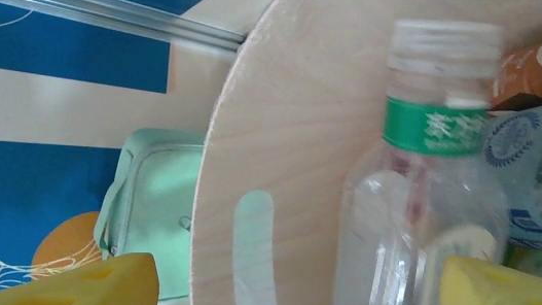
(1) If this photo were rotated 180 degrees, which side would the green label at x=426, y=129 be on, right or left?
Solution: left
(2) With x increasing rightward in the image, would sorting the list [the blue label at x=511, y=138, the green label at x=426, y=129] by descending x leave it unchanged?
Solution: yes
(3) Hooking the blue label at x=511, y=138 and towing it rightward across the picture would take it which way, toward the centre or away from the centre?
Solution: away from the centre
